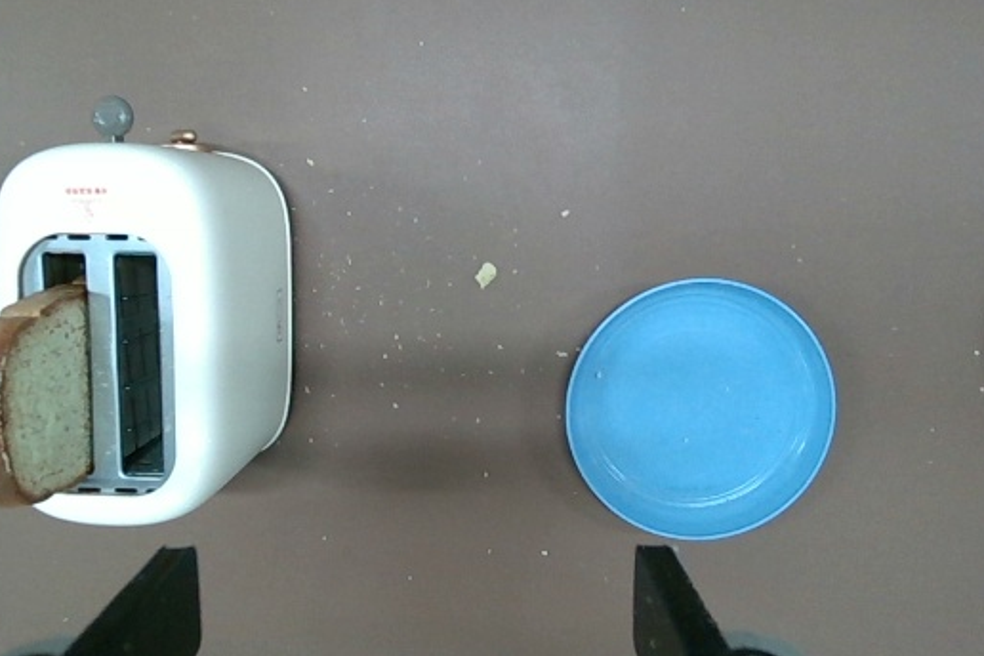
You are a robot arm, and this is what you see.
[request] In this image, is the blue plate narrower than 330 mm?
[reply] yes
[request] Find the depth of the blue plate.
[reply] 559 mm.
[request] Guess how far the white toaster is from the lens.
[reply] About 404 mm.
